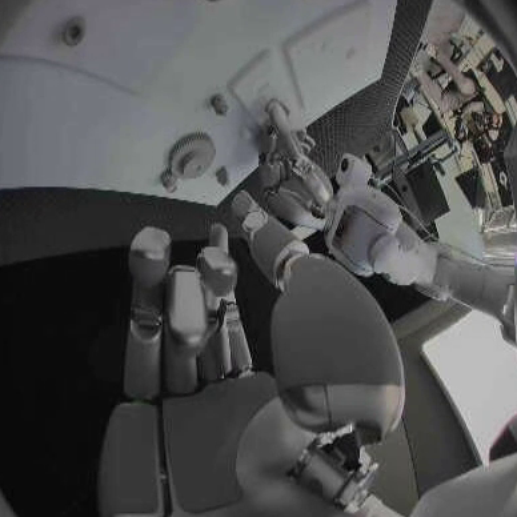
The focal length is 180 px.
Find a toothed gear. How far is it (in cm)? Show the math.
Location: (192, 155)
Opposite edges: (192, 133), (192, 177)
Size in the image = 177 - 133 = 44 px
Real size ~ 4.5 cm
Depth = focal length * real size / size in the image = 180 * 4.5 / 44 = 18.4 cm
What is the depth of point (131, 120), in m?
0.120
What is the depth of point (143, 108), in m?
0.118
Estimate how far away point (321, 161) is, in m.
0.450
